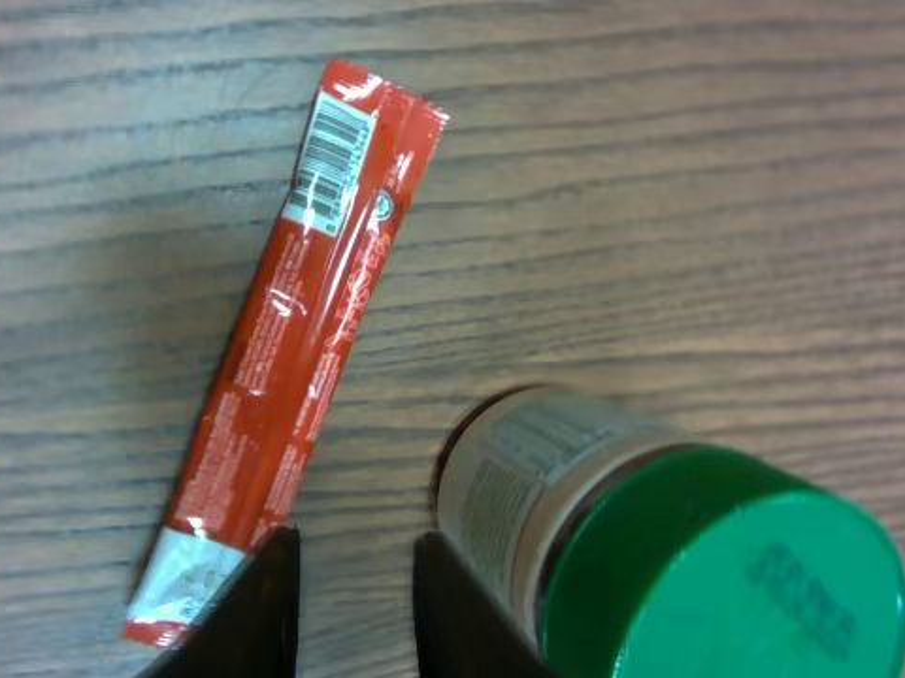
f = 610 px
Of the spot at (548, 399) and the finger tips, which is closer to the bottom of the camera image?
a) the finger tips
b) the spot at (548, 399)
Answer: a
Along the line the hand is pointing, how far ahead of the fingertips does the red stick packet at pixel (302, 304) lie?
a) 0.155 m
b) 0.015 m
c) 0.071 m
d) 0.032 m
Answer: c
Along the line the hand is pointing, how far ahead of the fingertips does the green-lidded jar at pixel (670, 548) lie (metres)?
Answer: 0.007 m
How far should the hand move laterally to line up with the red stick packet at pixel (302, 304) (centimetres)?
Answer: 1.5 cm left
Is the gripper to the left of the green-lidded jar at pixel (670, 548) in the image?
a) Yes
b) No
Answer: a
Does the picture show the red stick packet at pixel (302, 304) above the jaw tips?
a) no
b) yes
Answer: b
